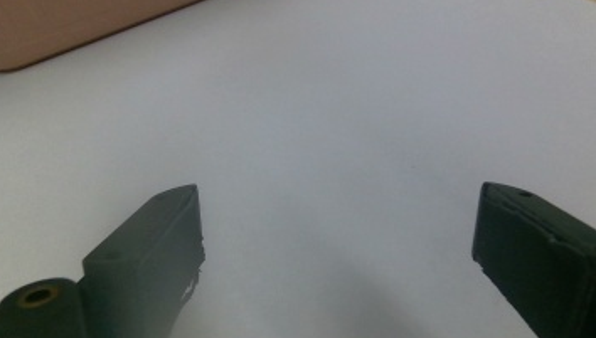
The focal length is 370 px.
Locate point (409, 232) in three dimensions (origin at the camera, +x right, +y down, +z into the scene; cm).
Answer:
(5.1, 2.9, 16.3)

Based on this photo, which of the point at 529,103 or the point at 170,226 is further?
the point at 529,103

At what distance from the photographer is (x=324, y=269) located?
15.5 cm

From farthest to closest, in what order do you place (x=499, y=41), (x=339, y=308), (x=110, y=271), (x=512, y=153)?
(x=499, y=41) → (x=512, y=153) → (x=339, y=308) → (x=110, y=271)

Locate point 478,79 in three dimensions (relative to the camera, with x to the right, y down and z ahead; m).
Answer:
(0.113, -0.056, 0.227)

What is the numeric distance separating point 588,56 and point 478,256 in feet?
0.734

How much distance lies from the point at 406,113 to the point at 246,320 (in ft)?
0.465

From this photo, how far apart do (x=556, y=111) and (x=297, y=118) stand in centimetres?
14.9

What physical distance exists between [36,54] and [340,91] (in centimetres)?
21.1

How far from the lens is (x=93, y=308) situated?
65mm

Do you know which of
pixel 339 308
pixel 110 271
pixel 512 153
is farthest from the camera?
pixel 512 153

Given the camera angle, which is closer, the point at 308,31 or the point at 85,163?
the point at 85,163

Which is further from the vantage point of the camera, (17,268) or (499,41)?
(499,41)

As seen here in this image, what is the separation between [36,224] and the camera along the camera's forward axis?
178 millimetres

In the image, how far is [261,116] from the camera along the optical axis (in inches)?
8.54

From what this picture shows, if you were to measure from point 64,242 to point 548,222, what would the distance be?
0.618 ft

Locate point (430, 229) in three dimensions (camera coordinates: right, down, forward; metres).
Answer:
(0.060, 0.028, 0.164)

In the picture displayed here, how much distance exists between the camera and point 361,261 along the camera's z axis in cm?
15.6

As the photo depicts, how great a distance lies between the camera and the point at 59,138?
215mm

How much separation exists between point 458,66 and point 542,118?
0.061 meters

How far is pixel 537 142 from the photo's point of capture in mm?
193

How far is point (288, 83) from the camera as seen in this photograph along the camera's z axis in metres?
0.235

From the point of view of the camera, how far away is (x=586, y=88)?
217 millimetres
